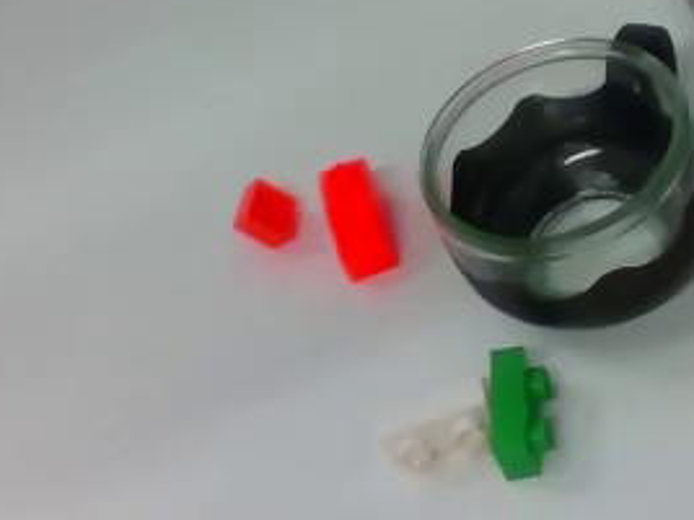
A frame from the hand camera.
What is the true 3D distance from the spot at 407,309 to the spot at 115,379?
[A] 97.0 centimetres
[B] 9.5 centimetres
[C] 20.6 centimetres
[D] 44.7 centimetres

[B]

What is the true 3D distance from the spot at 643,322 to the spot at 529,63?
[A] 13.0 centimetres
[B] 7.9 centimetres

[B]

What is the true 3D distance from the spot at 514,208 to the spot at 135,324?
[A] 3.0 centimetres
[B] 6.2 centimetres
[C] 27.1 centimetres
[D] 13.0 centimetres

[D]

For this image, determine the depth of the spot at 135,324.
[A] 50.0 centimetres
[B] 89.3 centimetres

[A]

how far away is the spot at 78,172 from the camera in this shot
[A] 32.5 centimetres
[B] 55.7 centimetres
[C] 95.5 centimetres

[B]

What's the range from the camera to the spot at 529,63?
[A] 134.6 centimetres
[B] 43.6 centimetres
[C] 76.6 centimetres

[B]

